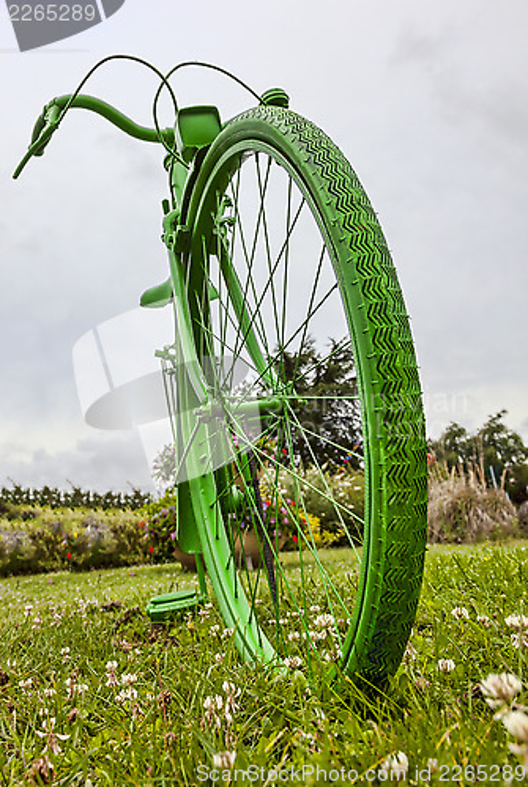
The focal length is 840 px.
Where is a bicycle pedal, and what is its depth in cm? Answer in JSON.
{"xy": [172, 605], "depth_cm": 142.3}
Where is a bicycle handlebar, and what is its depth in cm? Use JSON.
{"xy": [93, 106], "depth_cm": 141.8}
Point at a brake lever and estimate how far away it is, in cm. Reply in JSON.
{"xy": [41, 134], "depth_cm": 138.4}
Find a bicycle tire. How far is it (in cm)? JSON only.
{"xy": [375, 399], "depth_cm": 85.4}
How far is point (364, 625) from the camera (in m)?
0.863
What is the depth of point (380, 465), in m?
0.848
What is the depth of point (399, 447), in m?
0.851
